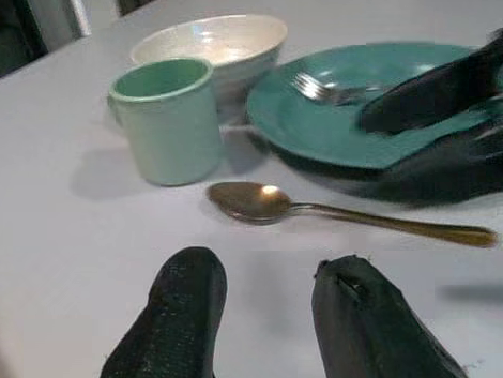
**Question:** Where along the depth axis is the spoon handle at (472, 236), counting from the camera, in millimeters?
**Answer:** The camera is separated from the spoon handle at (472, 236) by 271 millimeters.

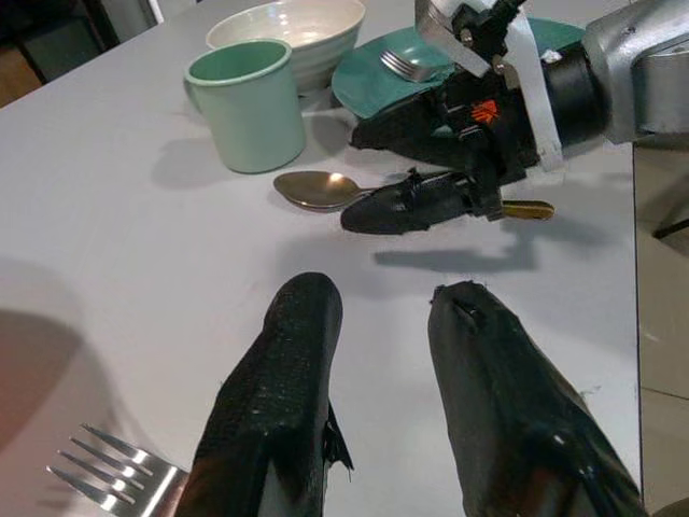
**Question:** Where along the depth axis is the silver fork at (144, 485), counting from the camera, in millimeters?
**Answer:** The camera is separated from the silver fork at (144, 485) by 192 millimeters.

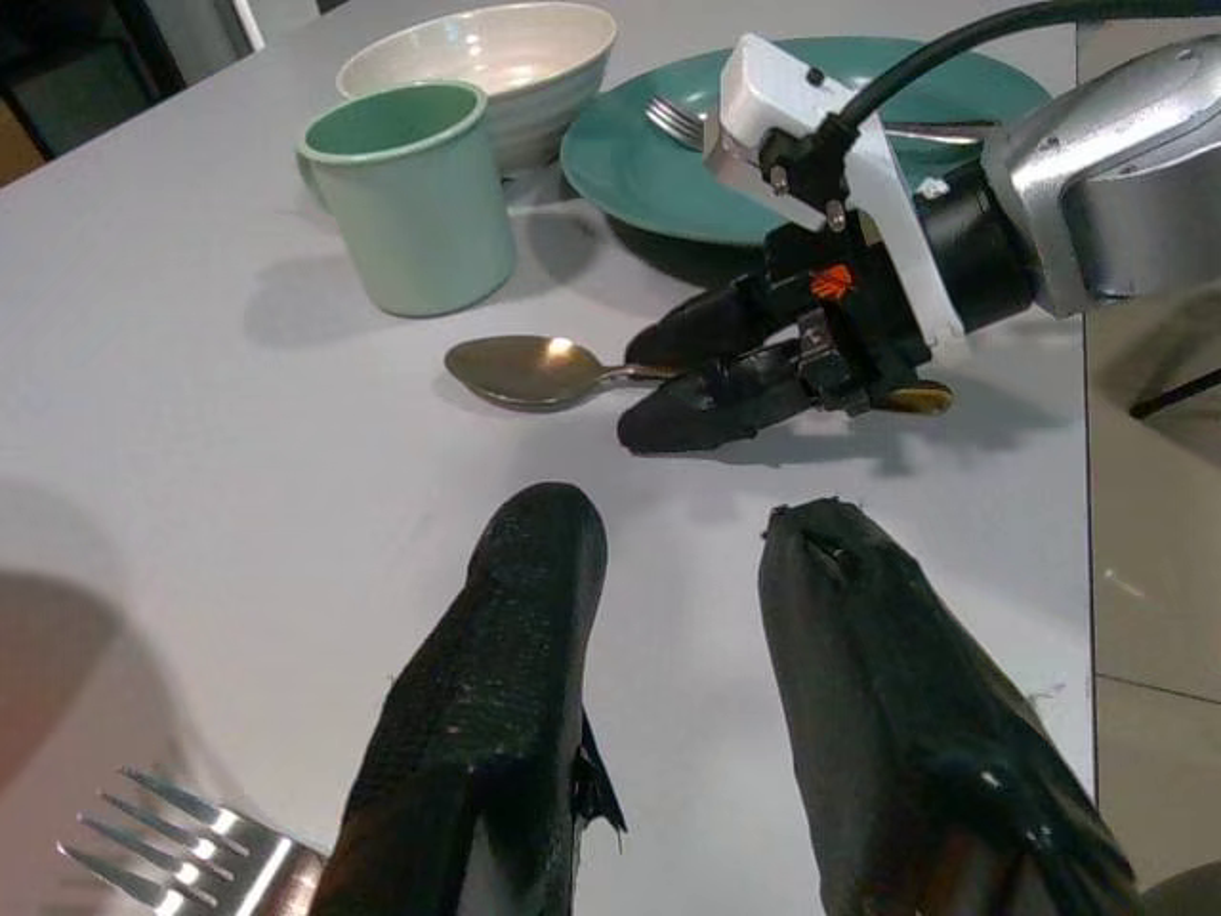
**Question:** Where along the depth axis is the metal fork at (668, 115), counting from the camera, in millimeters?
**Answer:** The camera is separated from the metal fork at (668, 115) by 434 millimeters.

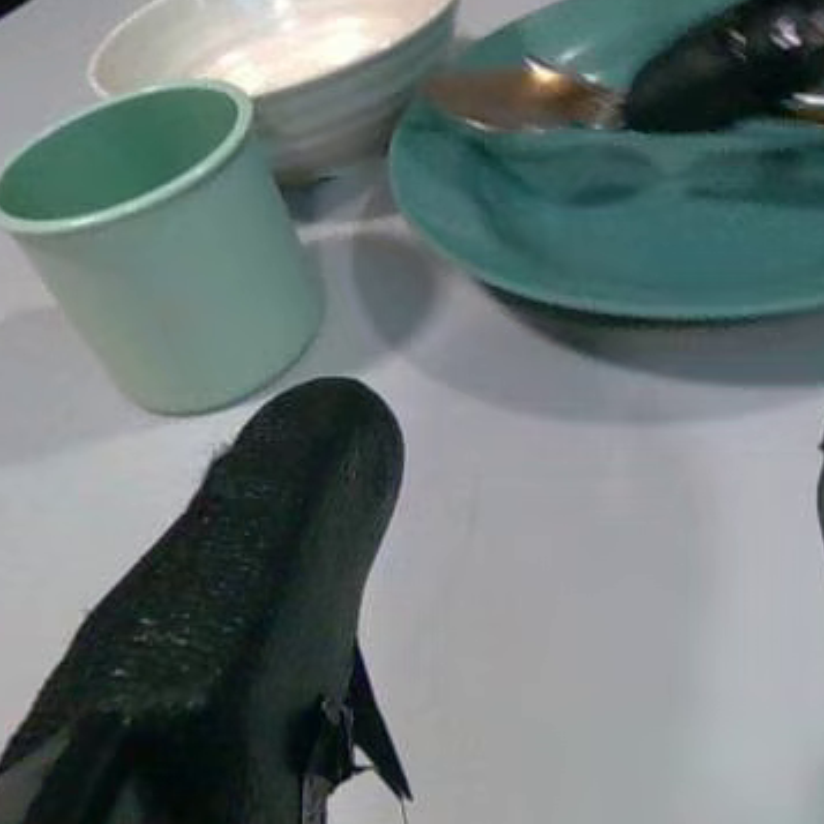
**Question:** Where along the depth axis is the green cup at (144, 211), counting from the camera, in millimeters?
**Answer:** The camera is separated from the green cup at (144, 211) by 253 millimeters.

